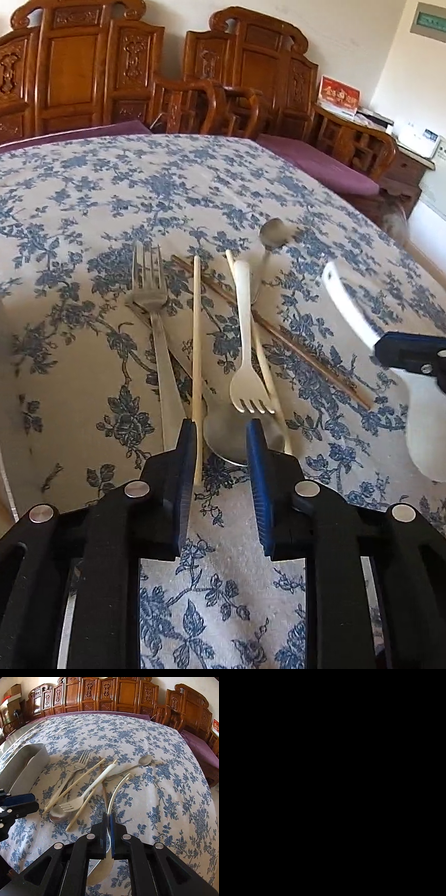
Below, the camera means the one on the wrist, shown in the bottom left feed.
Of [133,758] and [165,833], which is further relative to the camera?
[133,758]

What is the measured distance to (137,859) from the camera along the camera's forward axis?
52 millimetres

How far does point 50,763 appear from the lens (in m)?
0.261

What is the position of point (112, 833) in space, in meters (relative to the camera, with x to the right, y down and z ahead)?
(0.002, 0.041, 0.085)

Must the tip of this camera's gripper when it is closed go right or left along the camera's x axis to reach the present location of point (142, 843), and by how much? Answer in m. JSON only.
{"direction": "right", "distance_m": 0.027}

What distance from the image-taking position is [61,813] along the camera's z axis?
0.155 metres

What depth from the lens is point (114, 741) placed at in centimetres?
32.7

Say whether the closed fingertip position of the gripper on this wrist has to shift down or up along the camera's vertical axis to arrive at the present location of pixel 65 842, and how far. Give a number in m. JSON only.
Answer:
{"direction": "down", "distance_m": 0.053}

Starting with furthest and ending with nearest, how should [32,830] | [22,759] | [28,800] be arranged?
[22,759] > [32,830] > [28,800]

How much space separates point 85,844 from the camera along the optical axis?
0.067m

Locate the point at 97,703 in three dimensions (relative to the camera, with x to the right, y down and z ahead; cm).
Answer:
(-14.0, -101.6, 95.8)

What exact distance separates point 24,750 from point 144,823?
1.326 ft

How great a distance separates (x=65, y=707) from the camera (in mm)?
1033

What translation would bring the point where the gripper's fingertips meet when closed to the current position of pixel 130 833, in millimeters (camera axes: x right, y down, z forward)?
(37, 39, 34)

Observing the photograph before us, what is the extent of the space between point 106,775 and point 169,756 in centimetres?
23.2

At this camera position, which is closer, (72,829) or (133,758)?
(72,829)

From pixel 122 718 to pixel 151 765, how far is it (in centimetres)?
41.2

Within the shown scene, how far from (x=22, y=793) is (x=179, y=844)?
354 millimetres

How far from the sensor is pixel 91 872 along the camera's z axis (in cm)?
12.0

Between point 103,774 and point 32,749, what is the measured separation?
259 mm

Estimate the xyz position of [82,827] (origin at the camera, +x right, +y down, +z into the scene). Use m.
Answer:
(-0.047, 0.071, 0.166)

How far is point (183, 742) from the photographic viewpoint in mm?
391

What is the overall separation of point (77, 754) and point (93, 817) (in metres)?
0.194

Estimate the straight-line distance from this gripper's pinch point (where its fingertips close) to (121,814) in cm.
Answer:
5.9

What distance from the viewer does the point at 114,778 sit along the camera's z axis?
23.1 centimetres

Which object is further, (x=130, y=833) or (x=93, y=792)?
(x=93, y=792)

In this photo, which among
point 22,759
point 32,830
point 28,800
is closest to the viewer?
point 28,800
